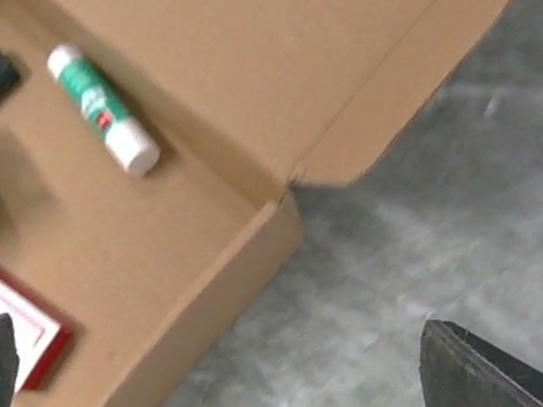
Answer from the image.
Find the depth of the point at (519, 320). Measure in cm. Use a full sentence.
The photo places the point at (519, 320) at a depth of 30.7cm.

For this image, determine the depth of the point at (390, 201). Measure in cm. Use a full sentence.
The camera sees the point at (390, 201) at a depth of 33.4cm.

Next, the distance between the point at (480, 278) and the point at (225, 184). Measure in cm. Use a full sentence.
The estimated distance from the point at (225, 184) to the point at (480, 278) is 13.0cm.

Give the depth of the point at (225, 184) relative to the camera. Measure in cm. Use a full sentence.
The depth of the point at (225, 184) is 35.3cm.

